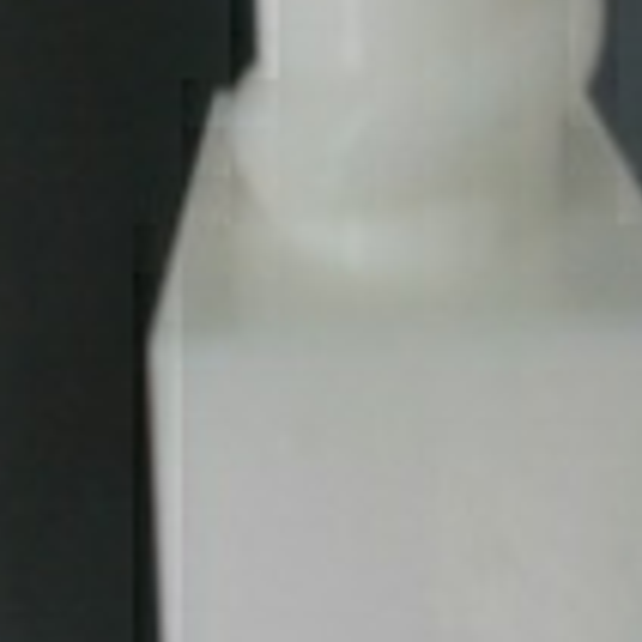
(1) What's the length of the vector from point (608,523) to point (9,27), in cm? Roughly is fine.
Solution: 5 cm
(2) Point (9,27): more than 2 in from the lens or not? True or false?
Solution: true
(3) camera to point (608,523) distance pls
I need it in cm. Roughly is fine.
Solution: 5 cm
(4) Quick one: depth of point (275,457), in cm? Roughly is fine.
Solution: 5 cm
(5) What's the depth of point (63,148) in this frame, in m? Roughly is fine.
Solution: 0.08 m
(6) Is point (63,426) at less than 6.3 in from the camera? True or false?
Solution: true
